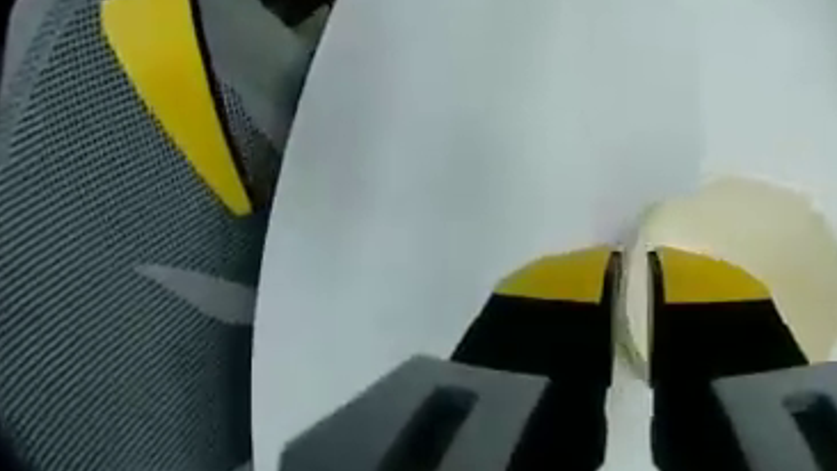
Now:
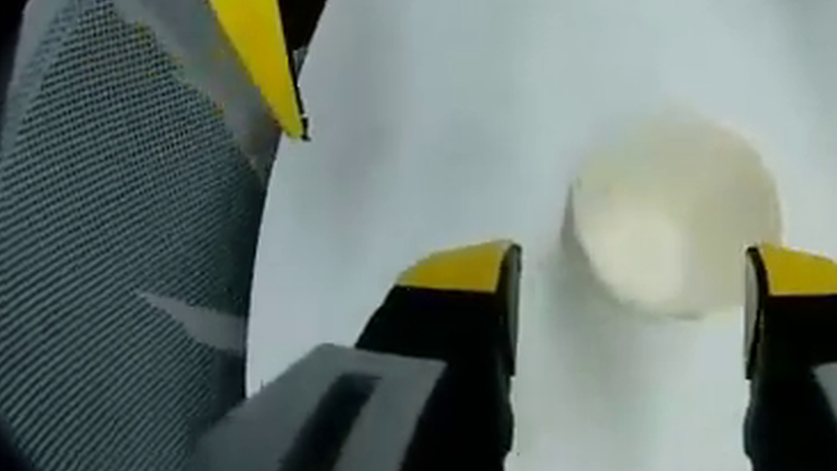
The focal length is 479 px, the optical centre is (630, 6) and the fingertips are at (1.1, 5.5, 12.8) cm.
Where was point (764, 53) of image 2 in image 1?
[811, 60]
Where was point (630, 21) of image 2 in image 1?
[668, 17]
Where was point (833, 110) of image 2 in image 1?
out of view
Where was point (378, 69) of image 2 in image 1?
[389, 64]
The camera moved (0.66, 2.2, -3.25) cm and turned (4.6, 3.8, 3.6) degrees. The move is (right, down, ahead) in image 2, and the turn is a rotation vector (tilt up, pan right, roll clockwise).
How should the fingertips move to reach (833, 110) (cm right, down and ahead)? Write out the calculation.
Match in image 1: out of view, so can't triangulate
Depth by eye ~ 33.9 cm
Right of the camera ~ 15.6 cm
Down from the camera ~ 8.1 cm
Offset = (right, down, depth) - fingertips = (15.6, 8.1, 33.9) - (1.1, 5.5, 12.8) = (14.5, 2.6, 21.1) cm
If I closed now, would that point be between the fingertips? no
